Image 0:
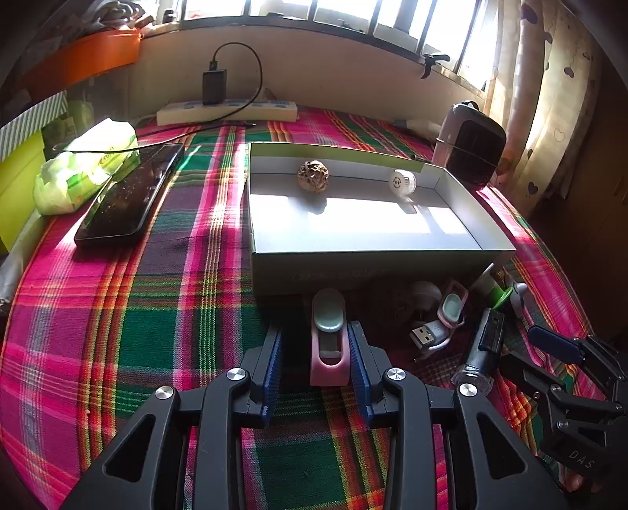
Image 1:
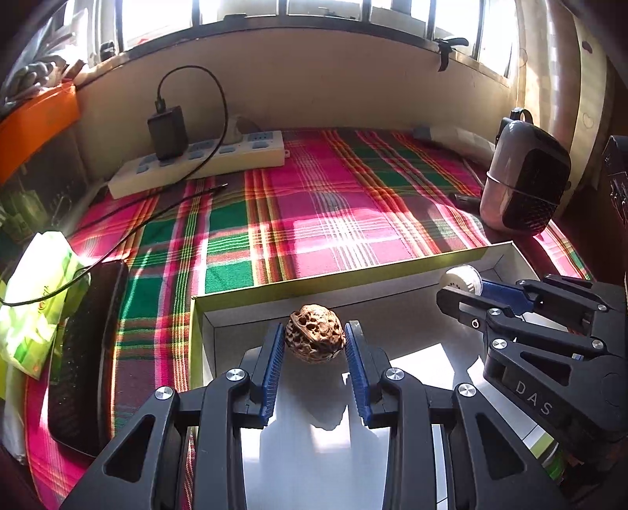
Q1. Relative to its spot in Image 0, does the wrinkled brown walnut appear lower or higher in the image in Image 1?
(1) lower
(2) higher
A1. 1

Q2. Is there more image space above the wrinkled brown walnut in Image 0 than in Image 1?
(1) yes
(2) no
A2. 2

